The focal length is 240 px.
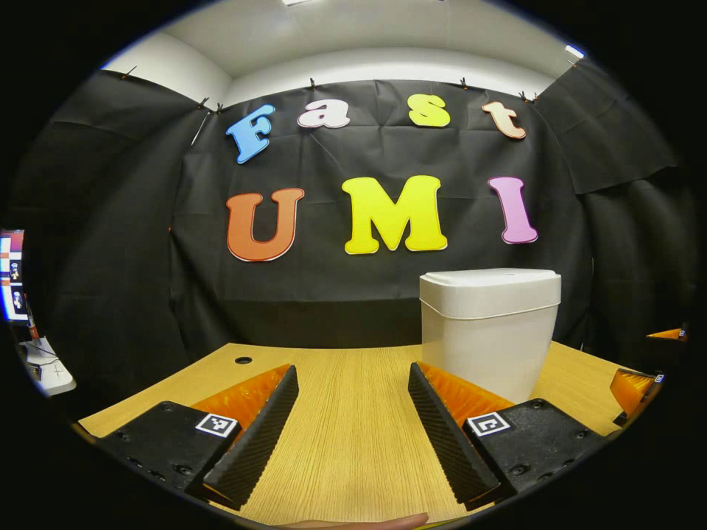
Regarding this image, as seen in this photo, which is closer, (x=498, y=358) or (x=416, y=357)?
(x=498, y=358)

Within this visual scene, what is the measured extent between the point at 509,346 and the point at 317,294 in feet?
1.938

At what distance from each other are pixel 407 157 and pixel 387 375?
78.9 centimetres

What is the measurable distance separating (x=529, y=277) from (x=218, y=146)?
1.125 meters

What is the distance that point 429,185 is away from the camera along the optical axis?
73.3cm

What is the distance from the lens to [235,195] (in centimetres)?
77.8

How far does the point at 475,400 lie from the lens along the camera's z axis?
0.083 metres

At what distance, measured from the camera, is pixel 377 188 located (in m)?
0.749

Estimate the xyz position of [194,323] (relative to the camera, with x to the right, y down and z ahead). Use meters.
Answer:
(-0.598, 0.244, 0.708)

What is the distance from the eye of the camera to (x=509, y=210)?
68.5 centimetres

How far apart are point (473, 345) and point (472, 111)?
1.069m

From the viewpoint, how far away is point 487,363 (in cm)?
23.7

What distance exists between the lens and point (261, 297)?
0.737 meters

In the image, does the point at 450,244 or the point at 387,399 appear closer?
the point at 387,399

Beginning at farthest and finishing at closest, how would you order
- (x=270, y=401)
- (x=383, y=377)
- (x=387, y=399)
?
(x=383, y=377) → (x=387, y=399) → (x=270, y=401)

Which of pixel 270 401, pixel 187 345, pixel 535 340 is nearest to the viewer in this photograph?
pixel 270 401

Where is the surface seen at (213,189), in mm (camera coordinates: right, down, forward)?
(-543, -333, 751)

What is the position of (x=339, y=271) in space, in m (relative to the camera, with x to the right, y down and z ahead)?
(-0.045, 0.022, 0.739)

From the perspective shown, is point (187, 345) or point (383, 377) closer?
point (383, 377)

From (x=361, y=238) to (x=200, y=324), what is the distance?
0.691 m

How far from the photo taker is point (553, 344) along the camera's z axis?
481 millimetres

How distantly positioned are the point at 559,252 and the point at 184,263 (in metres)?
1.406

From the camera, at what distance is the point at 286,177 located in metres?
0.778
